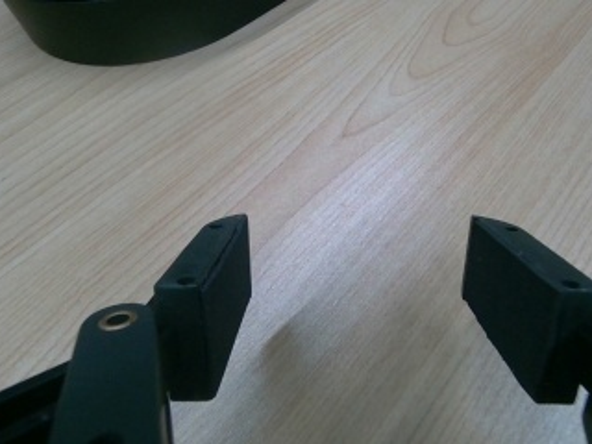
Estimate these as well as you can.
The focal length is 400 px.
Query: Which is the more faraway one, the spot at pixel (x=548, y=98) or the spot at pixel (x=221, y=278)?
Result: Comparing the spot at pixel (x=548, y=98) with the spot at pixel (x=221, y=278), the object at greater depth is the spot at pixel (x=548, y=98).
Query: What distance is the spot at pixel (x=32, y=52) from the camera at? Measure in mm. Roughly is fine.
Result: The spot at pixel (x=32, y=52) sits 218 millimetres from the camera.
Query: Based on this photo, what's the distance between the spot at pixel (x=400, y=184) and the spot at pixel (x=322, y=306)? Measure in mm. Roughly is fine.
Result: The spot at pixel (x=400, y=184) and the spot at pixel (x=322, y=306) sit about 53 millimetres from each other.
